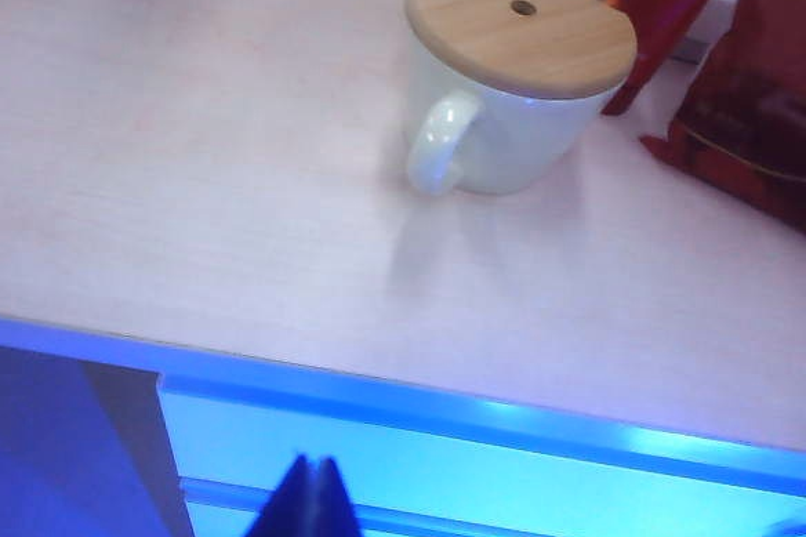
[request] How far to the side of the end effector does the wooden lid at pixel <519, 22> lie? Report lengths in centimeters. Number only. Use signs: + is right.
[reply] 6.9
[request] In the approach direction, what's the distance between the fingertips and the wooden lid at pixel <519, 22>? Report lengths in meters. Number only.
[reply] 0.211
